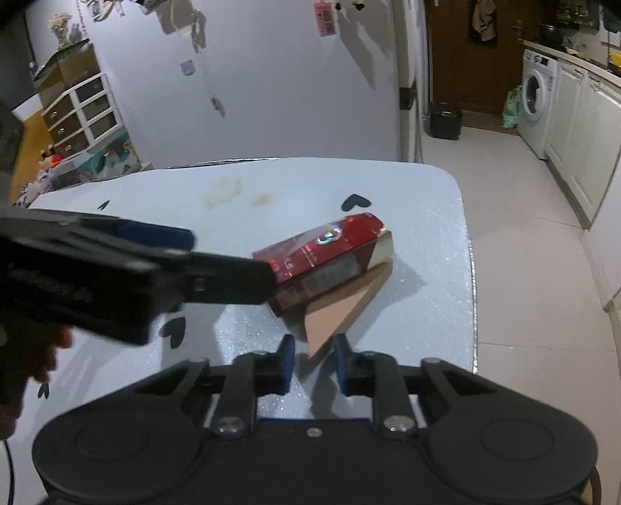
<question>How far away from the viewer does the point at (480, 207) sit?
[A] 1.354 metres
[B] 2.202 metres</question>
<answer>A</answer>
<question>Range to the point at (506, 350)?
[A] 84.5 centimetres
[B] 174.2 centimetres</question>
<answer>A</answer>
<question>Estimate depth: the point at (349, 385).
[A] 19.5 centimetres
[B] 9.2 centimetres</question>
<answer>B</answer>
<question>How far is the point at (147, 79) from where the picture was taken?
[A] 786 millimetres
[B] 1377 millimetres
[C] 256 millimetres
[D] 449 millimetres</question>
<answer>A</answer>
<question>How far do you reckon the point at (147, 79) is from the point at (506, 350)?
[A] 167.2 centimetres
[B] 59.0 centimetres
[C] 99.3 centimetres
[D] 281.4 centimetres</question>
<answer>A</answer>
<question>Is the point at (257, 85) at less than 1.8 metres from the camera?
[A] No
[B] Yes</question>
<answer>B</answer>
